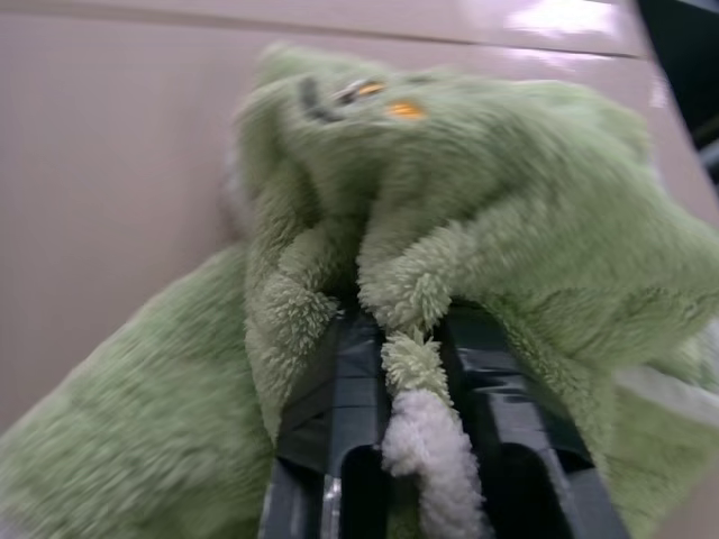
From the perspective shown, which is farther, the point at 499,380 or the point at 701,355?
the point at 701,355

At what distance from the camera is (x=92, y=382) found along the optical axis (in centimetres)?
8.3

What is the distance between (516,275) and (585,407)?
34 mm

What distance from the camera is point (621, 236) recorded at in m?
0.077

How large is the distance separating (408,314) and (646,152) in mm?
62

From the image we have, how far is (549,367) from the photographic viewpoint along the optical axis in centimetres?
8.8

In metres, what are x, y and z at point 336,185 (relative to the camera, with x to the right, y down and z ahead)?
(-0.003, -0.016, 0.082)

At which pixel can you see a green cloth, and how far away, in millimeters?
(471,226), 73 millimeters

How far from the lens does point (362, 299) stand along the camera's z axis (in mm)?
77

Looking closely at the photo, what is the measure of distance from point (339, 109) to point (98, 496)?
7.8cm

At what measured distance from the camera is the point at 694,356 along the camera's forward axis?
104 millimetres

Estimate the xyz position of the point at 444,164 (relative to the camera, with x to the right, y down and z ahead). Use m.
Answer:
(0.015, -0.017, 0.071)

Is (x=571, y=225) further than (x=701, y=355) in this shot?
No

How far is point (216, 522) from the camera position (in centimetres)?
7.8

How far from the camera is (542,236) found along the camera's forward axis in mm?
74

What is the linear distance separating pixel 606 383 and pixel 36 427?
111 millimetres

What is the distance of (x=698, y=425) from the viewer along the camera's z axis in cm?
10.2

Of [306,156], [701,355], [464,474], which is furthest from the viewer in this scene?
[701,355]
